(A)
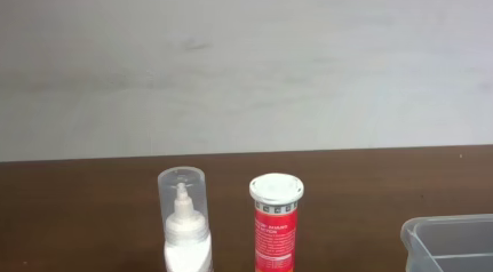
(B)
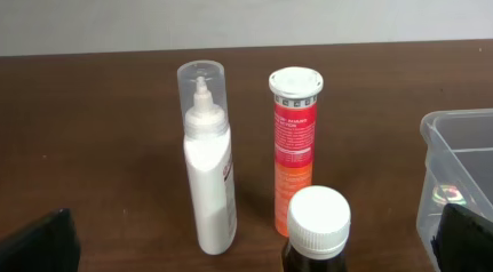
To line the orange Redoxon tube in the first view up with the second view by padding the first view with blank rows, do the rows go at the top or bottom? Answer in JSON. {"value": "bottom"}
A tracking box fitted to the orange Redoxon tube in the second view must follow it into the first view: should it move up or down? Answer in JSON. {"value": "down"}
